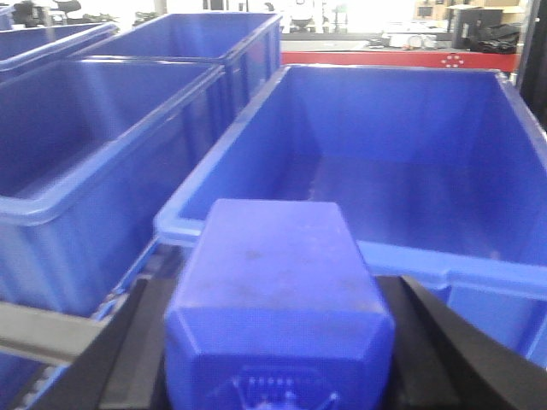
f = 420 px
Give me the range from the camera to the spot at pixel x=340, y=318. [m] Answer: 0.072
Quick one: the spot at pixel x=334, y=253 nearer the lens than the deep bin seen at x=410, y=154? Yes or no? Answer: Yes
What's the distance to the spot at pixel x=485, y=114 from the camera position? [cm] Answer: 64.3
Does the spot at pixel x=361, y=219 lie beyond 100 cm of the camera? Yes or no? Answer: No
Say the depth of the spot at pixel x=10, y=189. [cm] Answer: 71.1
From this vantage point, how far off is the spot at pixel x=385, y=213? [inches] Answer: 23.9
